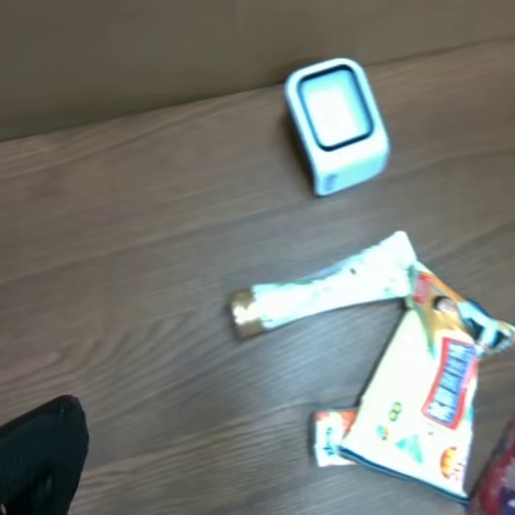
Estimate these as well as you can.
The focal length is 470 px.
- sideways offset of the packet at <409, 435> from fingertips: Right: 8.5 cm
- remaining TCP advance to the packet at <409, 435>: 25.1 cm
